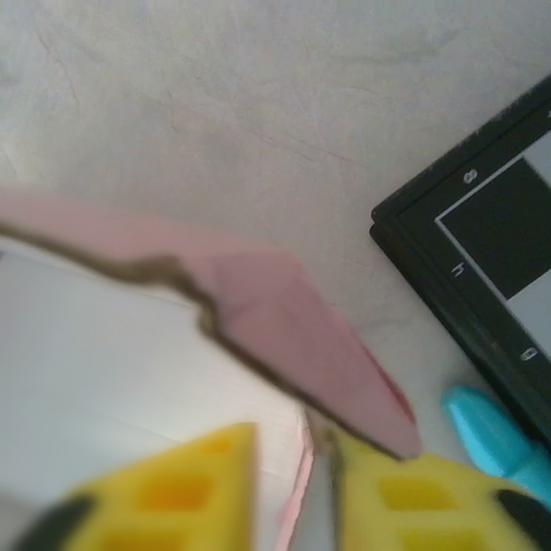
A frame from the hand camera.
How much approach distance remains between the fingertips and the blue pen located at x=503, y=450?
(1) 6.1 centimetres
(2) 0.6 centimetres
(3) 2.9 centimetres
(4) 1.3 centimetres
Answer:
1
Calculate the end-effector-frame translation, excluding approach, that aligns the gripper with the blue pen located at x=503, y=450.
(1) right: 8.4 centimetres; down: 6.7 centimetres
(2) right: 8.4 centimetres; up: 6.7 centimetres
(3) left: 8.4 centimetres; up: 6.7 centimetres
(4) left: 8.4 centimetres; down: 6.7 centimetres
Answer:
1
